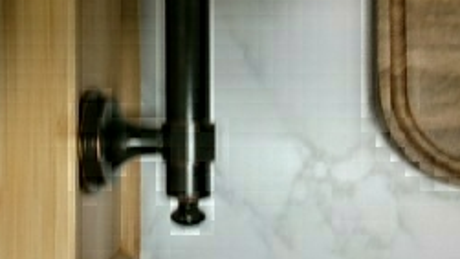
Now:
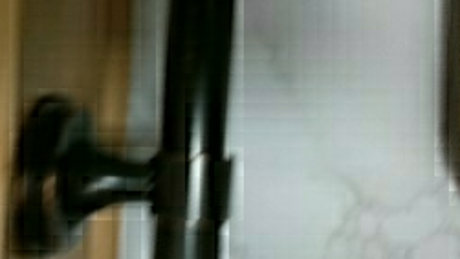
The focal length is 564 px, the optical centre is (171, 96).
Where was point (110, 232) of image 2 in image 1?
[133, 184]
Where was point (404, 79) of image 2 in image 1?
[342, 64]
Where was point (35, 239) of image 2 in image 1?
[90, 179]
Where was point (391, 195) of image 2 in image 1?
[336, 149]
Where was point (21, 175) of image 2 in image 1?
[81, 140]
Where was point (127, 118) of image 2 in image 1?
[142, 102]
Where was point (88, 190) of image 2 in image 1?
[122, 147]
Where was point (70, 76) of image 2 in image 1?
[103, 74]
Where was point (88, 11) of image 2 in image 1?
[112, 29]
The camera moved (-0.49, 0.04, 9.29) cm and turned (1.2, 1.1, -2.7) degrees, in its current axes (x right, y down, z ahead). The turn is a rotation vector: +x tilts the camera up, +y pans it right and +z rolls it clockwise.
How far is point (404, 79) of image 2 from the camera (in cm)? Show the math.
Same point in image 1: (342, 64)
Lens distortion: small
With the camera's turn undone = (342, 64) rotated by (-1.2, -1.1, 2.7) degrees = (331, 84)
Disparity in x = 331 - 404 = -73 px
Pixels from centre = 331 - 171 = 160 px
Depth = (focal length * move right - pixels from centre * move ahead) / disparity = (564 * (-0.49) - 160 * 9.29) / (-73) = (-276.36 - 1486.4) / (-73) = -1762.76 / (-73) = 24.1 cm
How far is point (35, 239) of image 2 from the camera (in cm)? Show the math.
Same point in image 1: (90, 179)
Lens distortion: small
With the camera's turn undone = (90, 179) rotated by (-1.2, -1.1, 2.7) degrees = (75, 187)
Disparity in y = 187 - 239 = -52 px
Pixels from centre = 187 - 96 = 91 px
Depth = (focal length * move down - pixels from centre * move ahead) / disparity = (564 * 0.04 - 91 * 9.29) / (-52) = (22.56 - 845.39) / (-52) = -822.83 / (-52) = 15.8 cm
